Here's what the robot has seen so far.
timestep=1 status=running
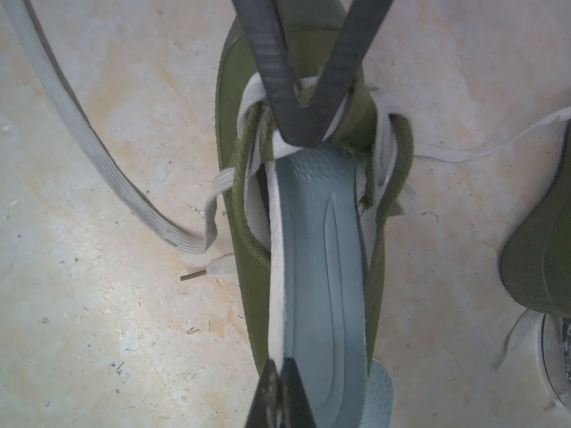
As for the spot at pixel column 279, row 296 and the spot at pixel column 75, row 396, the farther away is the spot at pixel column 75, row 396.
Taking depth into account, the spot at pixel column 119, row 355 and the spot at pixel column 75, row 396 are 3.3 cm apart.
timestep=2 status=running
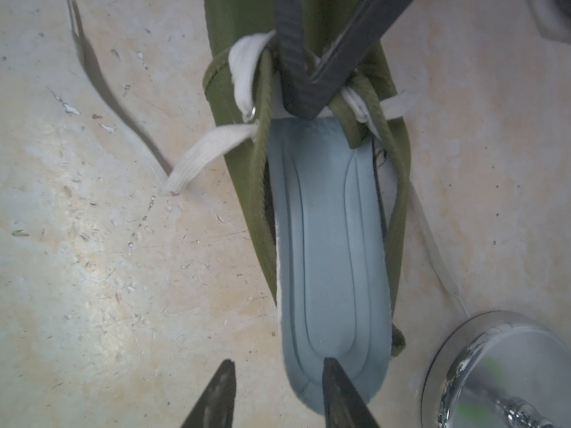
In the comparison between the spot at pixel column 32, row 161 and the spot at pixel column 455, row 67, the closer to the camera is the spot at pixel column 32, row 161.
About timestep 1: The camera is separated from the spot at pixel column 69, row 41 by 16.1 cm.
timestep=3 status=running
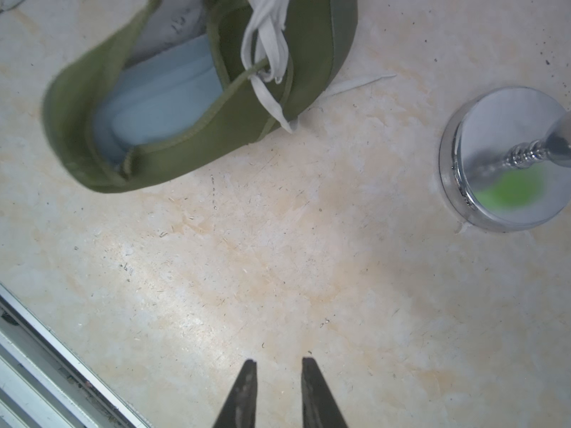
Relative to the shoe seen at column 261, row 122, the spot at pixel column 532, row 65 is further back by 8.7 cm.
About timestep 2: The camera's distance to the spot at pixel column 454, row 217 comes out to 20.8 cm.
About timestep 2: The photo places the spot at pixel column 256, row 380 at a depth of 17.3 cm.
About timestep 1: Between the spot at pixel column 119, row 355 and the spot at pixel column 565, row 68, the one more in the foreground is the spot at pixel column 119, row 355.
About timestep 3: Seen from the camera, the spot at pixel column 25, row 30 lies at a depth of 25.3 cm.
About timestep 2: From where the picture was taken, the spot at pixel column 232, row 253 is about 17.0 cm away.
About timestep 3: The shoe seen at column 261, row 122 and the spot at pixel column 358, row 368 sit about 25.6 cm from each other.
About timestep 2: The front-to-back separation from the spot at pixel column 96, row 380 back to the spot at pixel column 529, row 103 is 7.1 cm.
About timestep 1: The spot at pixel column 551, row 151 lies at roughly 24.2 cm from the camera.
